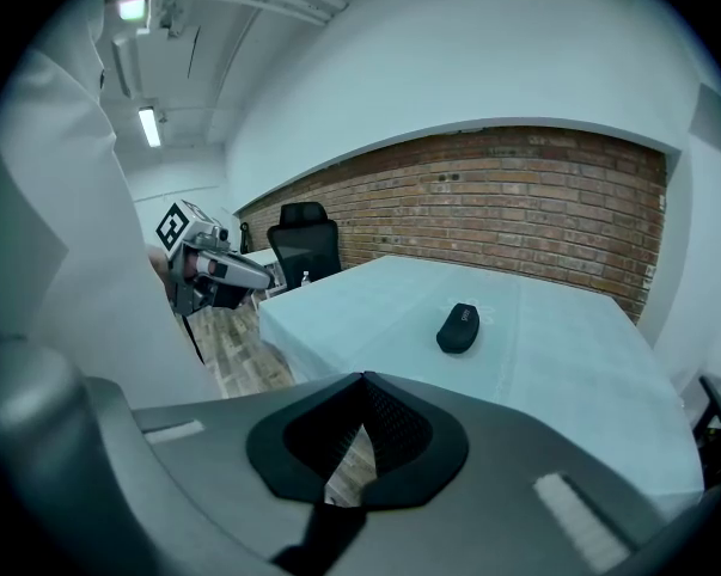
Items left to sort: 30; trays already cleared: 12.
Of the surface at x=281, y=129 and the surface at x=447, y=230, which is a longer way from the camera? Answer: The surface at x=281, y=129
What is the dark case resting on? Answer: A table with a pale cloth
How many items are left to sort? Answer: There are 30 items left to sort.
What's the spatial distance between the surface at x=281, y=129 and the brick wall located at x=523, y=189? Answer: About 1.951 metres
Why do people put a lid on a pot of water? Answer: To make it boil faster
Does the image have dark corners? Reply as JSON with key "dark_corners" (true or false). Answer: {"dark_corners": true}
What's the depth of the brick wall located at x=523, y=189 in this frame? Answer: About 0.527 metres
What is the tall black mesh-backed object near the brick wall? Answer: It is an office chair with a headrest.
